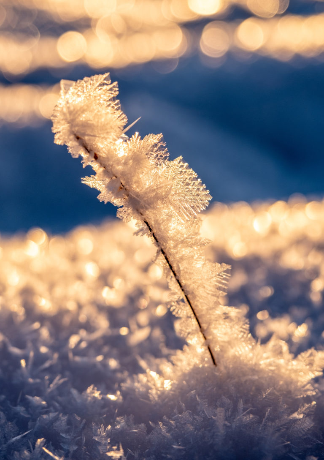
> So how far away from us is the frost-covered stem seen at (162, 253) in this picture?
140 millimeters
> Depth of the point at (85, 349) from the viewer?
181 millimeters
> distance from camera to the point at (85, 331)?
187 millimeters
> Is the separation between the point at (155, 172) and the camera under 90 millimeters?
No
